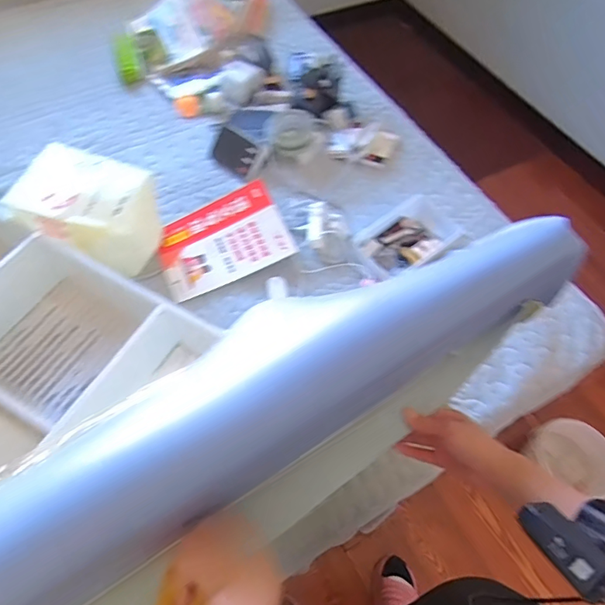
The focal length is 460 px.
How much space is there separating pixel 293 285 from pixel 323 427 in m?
0.411

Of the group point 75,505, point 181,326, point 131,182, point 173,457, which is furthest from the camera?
point 131,182

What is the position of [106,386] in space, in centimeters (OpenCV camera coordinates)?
(-34.2, 14.6, 80.4)

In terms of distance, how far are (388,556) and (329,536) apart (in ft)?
1.335

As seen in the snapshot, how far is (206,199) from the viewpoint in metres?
1.153

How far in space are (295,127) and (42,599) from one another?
1.068 metres

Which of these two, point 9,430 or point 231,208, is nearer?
point 9,430

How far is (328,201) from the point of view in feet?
3.808

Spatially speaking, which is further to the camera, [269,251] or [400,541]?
[400,541]

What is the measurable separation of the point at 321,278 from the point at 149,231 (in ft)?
1.270

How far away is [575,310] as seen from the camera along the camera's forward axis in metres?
0.992

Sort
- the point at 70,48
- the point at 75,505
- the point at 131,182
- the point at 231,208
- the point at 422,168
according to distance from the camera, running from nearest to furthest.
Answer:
the point at 75,505, the point at 131,182, the point at 231,208, the point at 422,168, the point at 70,48

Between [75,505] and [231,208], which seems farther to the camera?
[231,208]

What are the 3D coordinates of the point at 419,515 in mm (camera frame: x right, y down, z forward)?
(301, 547, 1186)

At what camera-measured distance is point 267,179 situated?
3.889 feet

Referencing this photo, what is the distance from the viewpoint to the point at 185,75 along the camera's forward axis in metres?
1.366

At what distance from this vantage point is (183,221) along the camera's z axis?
3.488ft

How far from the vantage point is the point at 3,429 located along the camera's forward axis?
0.876 meters

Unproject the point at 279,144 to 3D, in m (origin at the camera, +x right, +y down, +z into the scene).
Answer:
(-0.060, -0.406, 1.184)

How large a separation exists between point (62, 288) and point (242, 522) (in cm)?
74.2

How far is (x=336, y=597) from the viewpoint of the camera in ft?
3.546

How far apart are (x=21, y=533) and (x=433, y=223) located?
0.963m

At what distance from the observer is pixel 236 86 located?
1.313 meters
